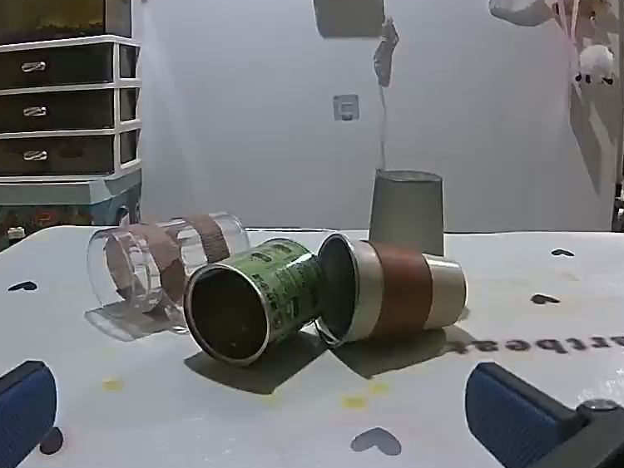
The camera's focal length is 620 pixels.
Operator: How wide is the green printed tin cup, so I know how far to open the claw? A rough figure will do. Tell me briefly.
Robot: Just about 0.07m.
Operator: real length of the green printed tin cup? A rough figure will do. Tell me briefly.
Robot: Maybe 0.11m.
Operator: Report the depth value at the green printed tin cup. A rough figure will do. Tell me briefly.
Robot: About 0.46m.
